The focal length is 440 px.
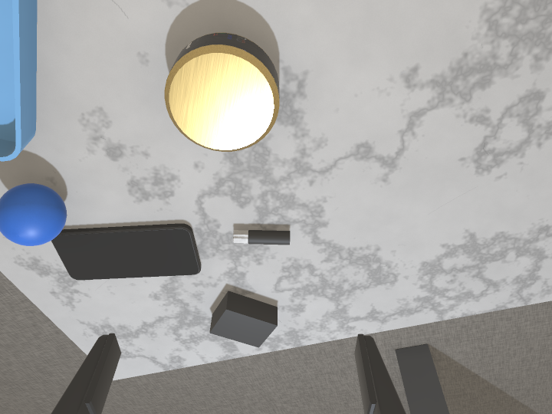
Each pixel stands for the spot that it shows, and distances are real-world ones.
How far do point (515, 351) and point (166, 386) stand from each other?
137.9 cm

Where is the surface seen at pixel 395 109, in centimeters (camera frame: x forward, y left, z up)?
(36.2, -9.9, 8.1)

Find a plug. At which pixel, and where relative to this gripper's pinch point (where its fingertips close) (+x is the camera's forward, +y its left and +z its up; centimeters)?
[261, 237], offset (31.7, 0.4, 0.6)

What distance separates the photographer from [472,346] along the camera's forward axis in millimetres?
1631

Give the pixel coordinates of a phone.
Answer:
(129, 251)

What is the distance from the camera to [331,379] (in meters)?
1.772

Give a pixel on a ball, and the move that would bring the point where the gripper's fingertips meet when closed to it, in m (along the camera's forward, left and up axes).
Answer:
(31, 215), offset (0.253, 0.197, 0.030)

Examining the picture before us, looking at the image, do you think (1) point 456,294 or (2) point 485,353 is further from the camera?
(2) point 485,353

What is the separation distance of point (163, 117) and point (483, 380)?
1.866 m

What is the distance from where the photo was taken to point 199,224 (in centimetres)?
44.0

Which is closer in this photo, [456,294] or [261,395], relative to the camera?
[456,294]

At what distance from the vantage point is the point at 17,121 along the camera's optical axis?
1.108 feet

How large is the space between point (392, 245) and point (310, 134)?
0.162 metres

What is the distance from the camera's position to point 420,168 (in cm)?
39.8

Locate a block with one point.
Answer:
(244, 320)

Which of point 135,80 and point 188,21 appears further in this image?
point 135,80

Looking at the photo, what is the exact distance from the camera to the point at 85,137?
0.379 metres

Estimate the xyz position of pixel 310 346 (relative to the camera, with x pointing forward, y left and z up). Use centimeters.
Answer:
(163.2, -12.7, -52.2)

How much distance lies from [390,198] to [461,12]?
17.1 cm

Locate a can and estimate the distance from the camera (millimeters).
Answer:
[223, 92], 315 millimeters

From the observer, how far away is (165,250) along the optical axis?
452 millimetres

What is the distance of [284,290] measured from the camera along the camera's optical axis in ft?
1.653
